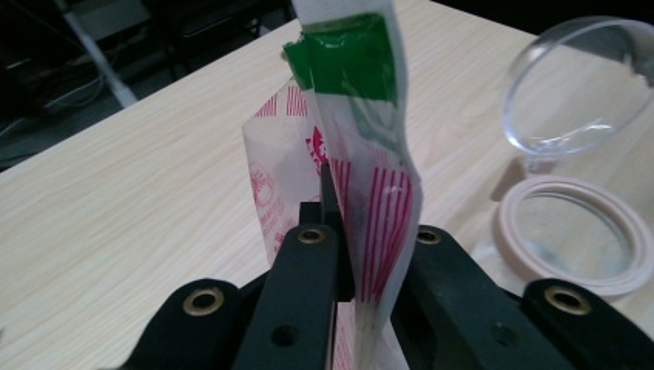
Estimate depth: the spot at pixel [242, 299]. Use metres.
about 0.065m

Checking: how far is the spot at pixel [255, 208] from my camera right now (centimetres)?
about 33.3cm

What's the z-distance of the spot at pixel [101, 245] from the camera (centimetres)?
about 32.3cm

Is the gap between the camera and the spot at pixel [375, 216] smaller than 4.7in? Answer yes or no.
yes

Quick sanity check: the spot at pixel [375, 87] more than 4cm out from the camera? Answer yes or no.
yes

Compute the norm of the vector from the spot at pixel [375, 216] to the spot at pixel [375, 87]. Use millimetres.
about 27mm

